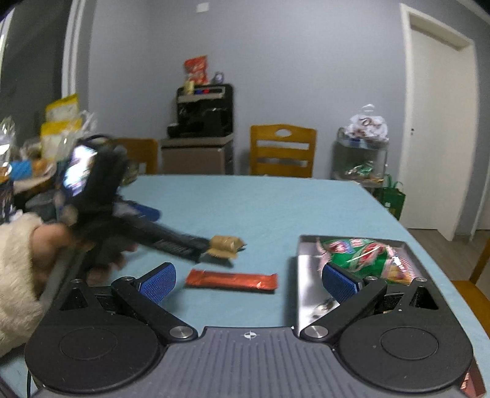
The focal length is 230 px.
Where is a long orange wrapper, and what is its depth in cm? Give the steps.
Position in the image: (198, 278)
Edges: (186, 277), (277, 283)
Span in the image = sqrt((277 - 186)**2 + (283 - 277)**2) = 91 px
Real span ~ 13.1 cm
Distance = focal length * real span / span in the image = 230 * 13.1 / 91 = 33.1 cm
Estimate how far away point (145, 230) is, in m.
0.21
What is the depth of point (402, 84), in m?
1.29
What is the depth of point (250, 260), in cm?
36.6
